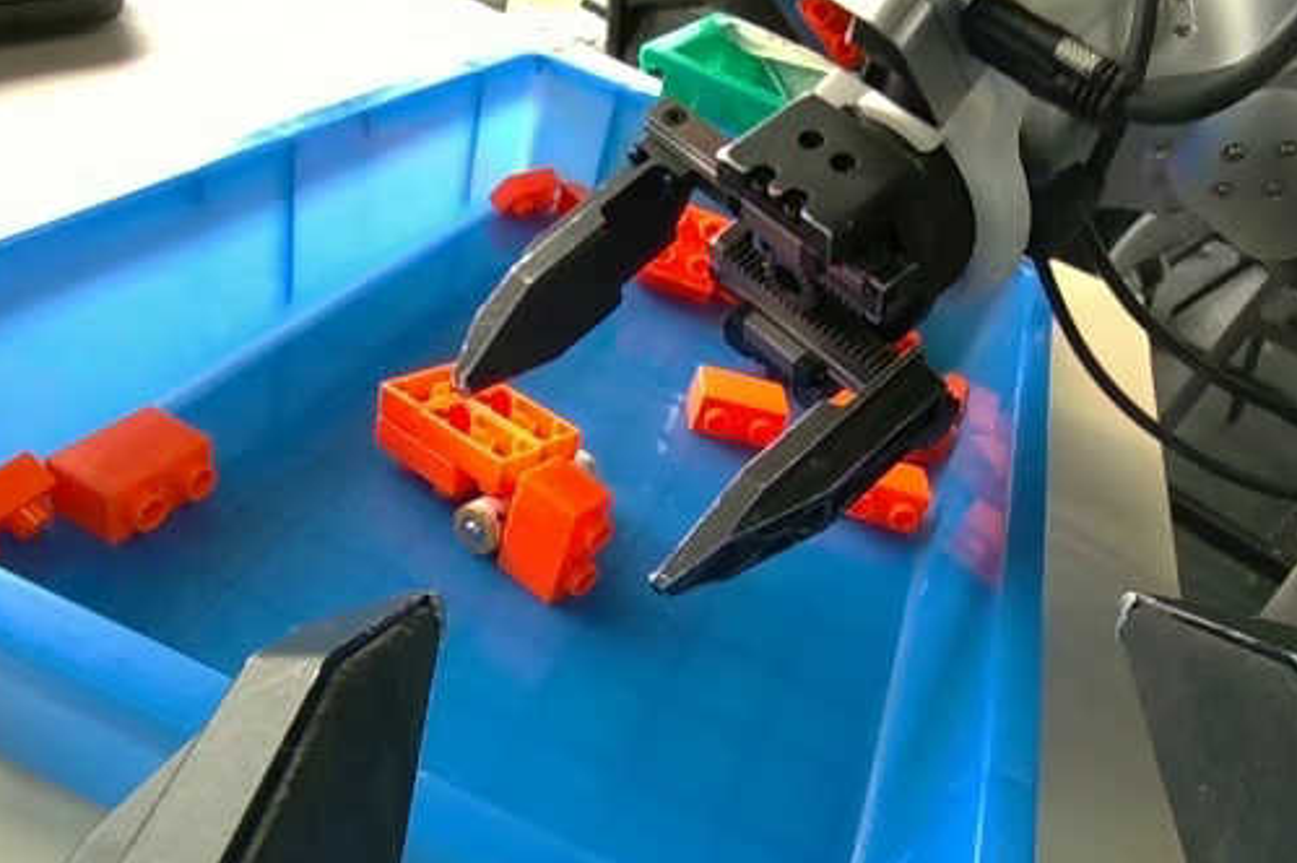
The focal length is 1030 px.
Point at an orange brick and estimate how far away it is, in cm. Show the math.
Position in the image: (123, 476)
Edge pixels: (60, 514), (210, 436)
Span in pixels = √((210 − 60)² + (514 − 436)²) = 169 px
Real span ≈ 3.6 cm
Depth = focal length × real span / span in pixels = 1030 × 3.6 / 169 = 21.9 cm
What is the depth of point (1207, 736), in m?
0.09
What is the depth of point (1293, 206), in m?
0.27
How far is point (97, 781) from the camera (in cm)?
18.1
